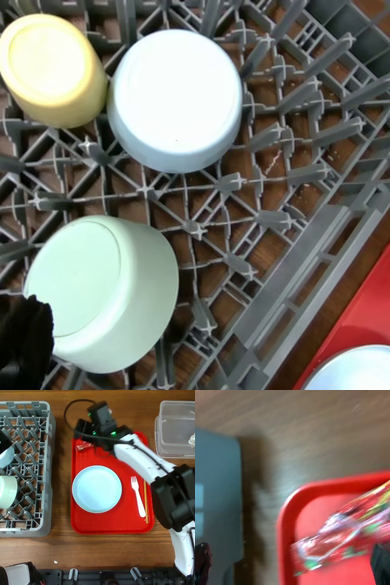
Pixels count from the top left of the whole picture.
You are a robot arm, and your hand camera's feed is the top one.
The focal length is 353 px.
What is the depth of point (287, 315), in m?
0.306
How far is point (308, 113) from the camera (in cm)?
38.0
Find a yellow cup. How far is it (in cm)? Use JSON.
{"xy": [50, 66], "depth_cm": 22.0}
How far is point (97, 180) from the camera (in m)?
0.340
